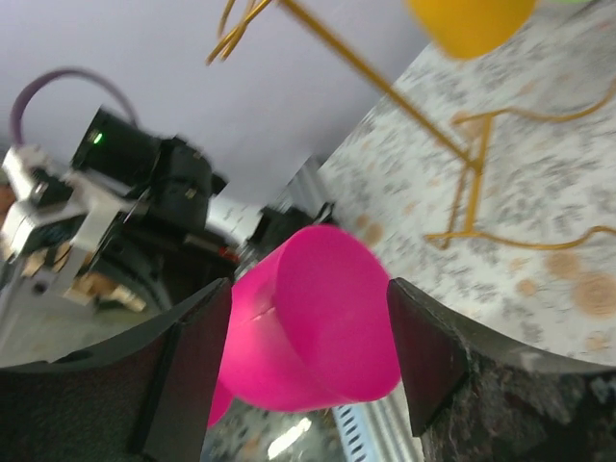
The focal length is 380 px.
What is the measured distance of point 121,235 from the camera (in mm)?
269

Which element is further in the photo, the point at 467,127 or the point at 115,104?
the point at 115,104

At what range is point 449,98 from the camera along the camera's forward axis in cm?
55.8

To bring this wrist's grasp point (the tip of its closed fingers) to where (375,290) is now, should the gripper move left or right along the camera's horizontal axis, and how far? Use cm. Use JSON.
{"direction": "right", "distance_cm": 3.2}

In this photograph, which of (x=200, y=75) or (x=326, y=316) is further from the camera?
(x=200, y=75)

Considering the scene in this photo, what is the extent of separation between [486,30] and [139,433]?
1.024 feet

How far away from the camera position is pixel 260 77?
2.265 ft

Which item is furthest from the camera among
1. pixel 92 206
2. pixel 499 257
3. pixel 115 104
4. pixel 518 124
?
pixel 115 104

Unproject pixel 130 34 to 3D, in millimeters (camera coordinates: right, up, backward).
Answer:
(-292, 325, -602)

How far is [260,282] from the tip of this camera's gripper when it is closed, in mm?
23

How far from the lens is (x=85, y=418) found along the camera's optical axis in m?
0.056

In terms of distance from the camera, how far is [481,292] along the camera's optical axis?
0.396 m

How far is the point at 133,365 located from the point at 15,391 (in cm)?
2.4

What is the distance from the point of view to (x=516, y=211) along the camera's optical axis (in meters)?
0.404

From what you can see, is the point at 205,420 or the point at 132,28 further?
the point at 132,28

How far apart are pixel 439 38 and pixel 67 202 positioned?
30.1 centimetres

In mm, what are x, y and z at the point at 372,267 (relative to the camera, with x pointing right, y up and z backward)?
(31, -16, -190)

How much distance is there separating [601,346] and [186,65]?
68.9cm

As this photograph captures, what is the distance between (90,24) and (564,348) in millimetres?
753

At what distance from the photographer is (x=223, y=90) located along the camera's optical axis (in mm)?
691

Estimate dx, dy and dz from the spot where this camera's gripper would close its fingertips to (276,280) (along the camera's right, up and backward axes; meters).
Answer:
(-0.013, 0.001, -0.001)

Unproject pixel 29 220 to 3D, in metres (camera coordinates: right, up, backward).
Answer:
(-0.184, 0.009, -0.243)

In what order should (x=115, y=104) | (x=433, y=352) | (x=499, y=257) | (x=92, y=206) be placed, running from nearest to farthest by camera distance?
(x=433, y=352) < (x=92, y=206) < (x=499, y=257) < (x=115, y=104)

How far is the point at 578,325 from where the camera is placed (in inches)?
12.51

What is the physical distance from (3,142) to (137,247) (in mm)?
578

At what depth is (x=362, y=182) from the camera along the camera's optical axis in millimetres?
636

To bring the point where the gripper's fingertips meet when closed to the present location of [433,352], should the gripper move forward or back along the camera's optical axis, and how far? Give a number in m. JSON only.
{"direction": "back", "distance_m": 0.059}
